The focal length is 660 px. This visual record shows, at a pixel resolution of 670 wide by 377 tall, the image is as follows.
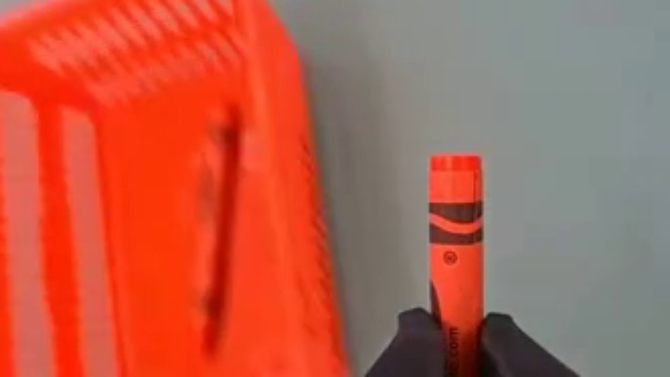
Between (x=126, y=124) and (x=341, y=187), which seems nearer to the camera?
(x=341, y=187)

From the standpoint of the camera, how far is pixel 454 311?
0.094 meters

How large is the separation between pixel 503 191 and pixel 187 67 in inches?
5.09

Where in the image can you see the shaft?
(454, 329)

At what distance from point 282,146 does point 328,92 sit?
0.055 m

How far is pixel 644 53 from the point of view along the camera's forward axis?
0.200 m

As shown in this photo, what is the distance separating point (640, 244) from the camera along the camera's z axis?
190 mm

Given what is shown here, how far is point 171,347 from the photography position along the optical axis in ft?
0.814

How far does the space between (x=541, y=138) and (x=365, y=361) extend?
3.71 inches

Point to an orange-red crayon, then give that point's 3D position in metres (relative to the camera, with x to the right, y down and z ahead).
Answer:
(454, 240), at (0.017, 0.007, 0.094)

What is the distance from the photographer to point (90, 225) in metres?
0.262

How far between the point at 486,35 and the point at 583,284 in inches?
3.54

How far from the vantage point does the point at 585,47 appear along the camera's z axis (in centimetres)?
20.8

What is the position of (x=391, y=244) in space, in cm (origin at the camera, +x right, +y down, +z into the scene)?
(2.0, 1.9, 22.3)

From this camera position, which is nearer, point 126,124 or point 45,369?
point 45,369

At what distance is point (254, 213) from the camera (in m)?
0.244

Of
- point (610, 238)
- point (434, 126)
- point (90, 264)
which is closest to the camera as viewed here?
point (610, 238)

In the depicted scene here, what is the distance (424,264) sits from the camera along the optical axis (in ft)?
0.712

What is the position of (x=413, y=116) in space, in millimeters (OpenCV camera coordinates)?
(28, -25, 229)
